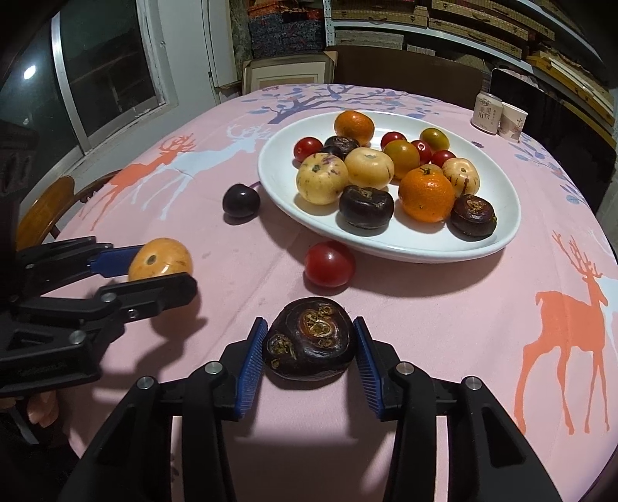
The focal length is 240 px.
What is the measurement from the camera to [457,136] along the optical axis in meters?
0.232

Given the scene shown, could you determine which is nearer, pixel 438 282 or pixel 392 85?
pixel 438 282

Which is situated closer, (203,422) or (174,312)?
(203,422)

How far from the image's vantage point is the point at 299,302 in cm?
12.0

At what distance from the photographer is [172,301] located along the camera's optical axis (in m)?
0.105

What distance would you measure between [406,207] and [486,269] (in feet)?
0.275

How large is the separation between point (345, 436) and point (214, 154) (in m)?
0.344

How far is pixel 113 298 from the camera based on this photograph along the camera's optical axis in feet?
0.242

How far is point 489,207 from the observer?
0.490ft

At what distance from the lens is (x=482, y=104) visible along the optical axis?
319 mm

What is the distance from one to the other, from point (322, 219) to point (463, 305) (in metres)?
0.122

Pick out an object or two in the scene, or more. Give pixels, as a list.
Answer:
- knobbly dark water chestnut [309,339]
- smooth white oval plate [386,243]

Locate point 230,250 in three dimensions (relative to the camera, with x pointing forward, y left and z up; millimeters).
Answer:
(180, 63, 10)

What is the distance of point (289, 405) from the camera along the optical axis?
0.109 meters

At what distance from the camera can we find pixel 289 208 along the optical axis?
149 mm

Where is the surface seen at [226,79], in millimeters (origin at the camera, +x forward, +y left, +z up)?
(1188, 580, 1254)

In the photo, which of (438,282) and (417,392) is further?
(438,282)

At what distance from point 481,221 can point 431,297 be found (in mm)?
74
